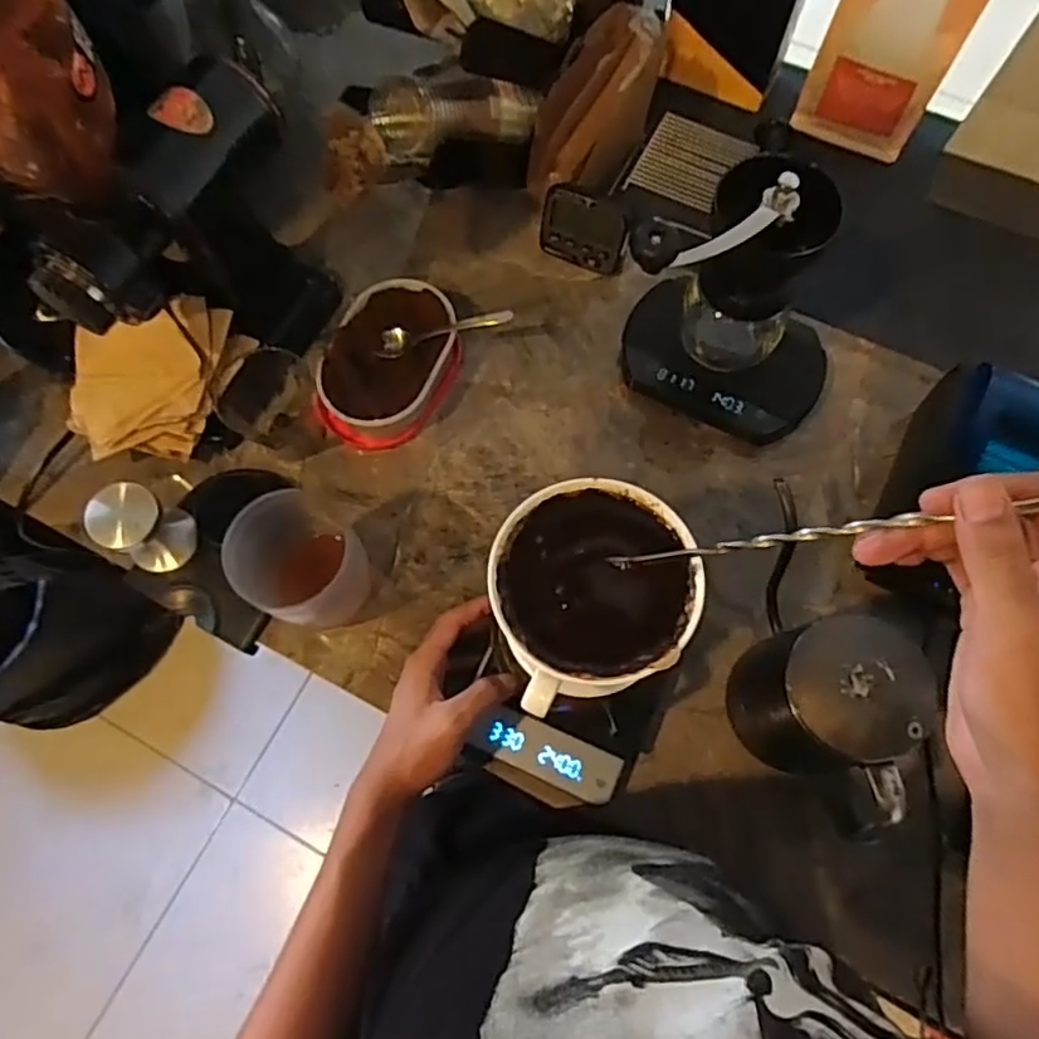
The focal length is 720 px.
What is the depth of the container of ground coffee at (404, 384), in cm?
64.0
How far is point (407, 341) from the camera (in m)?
0.617
